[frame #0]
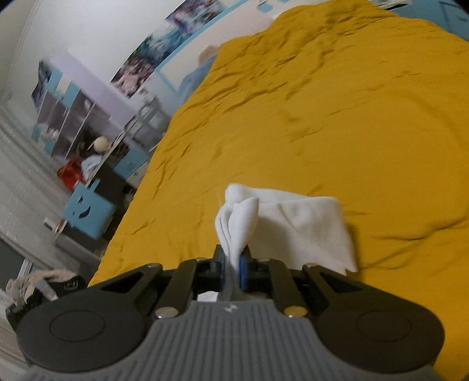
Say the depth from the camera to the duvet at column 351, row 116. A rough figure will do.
0.4 m
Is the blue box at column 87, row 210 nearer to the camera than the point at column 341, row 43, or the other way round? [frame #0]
The point at column 341, row 43
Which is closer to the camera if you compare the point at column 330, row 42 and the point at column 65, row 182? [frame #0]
The point at column 330, row 42
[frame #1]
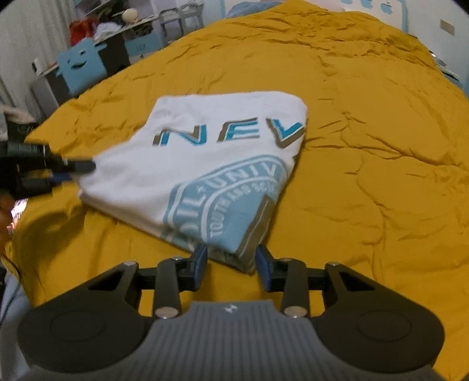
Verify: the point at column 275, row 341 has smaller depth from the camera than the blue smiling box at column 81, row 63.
Yes
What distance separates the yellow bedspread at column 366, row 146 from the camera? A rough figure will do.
0.3 m
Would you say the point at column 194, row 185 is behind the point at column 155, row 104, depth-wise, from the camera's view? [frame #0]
No
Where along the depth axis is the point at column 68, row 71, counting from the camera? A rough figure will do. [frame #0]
1.4 m
